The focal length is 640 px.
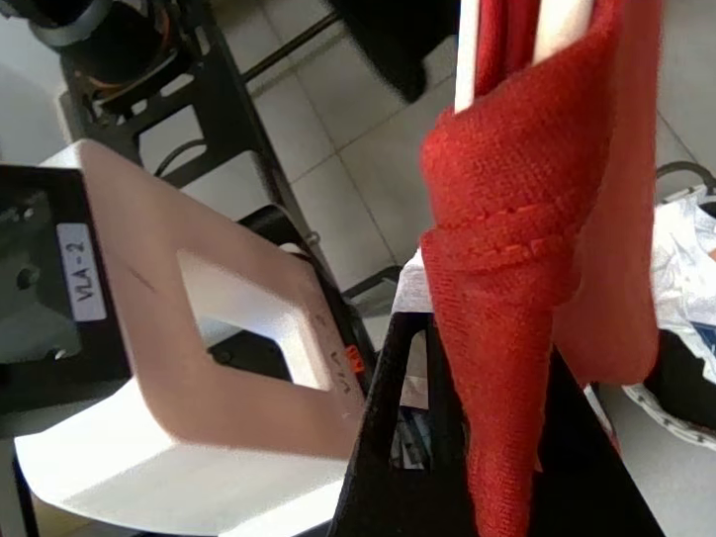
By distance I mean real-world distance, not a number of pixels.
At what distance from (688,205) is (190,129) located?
67.7 centimetres

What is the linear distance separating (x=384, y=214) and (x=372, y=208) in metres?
0.037

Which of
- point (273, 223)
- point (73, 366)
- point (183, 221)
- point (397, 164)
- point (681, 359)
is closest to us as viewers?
point (73, 366)

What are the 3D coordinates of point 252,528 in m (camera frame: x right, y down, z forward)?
(-0.072, 0.179, 0.440)

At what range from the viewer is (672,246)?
2.832ft

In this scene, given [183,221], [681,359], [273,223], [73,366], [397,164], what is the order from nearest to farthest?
[73,366] → [183,221] → [273,223] → [681,359] → [397,164]

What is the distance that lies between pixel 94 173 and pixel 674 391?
81.0 cm

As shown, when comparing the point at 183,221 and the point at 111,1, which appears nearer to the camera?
the point at 183,221

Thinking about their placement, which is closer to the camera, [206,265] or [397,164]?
[206,265]

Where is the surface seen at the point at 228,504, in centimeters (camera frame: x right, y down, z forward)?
(-7.2, 13.3, 36.1)

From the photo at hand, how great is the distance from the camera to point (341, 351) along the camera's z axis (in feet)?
1.518

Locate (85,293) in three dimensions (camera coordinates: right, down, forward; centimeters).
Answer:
(-10.0, 0.9, 24.4)

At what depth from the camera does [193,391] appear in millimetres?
267

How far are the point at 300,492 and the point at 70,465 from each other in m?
0.187

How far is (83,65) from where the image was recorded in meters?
0.572

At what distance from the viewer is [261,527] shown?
0.438 metres

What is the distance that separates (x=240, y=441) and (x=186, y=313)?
6.1cm

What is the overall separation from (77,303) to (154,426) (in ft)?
0.173

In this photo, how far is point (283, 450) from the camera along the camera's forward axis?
311mm

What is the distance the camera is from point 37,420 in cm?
23.2

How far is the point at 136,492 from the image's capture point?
0.276 metres

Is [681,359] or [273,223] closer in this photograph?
[273,223]

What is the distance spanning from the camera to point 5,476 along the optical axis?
519 mm
